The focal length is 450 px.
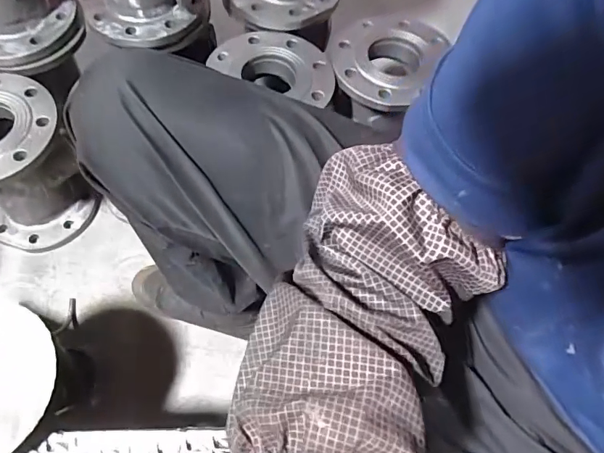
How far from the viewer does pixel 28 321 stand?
439 millimetres

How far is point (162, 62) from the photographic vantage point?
362mm

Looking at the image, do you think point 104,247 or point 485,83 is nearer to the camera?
point 485,83

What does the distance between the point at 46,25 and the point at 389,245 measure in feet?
2.157

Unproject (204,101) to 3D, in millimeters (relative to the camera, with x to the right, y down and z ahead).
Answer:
(-81, -102, 360)

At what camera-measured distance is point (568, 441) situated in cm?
30.5

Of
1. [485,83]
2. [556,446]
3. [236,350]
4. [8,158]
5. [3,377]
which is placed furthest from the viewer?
[236,350]

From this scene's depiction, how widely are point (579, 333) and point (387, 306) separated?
0.088 m

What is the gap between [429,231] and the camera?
0.221m

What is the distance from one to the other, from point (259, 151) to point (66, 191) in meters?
0.539

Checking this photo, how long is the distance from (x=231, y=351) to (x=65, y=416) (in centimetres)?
26.3

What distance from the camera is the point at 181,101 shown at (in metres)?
0.352

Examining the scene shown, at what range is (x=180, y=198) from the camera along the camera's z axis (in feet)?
1.230

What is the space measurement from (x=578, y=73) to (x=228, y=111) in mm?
255

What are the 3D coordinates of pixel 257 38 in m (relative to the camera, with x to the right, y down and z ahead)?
(-0.075, -0.303, 0.717)

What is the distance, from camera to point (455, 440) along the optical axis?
36.1 centimetres

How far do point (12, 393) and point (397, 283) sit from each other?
1.275ft

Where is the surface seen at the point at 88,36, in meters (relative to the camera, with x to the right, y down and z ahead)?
(-0.341, -0.304, 0.673)

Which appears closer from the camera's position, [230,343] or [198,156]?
[198,156]

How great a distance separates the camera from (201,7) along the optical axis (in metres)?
0.723

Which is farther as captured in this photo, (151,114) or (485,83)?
(151,114)

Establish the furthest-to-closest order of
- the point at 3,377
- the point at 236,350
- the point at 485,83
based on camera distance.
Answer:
1. the point at 236,350
2. the point at 3,377
3. the point at 485,83

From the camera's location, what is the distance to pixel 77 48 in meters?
0.693
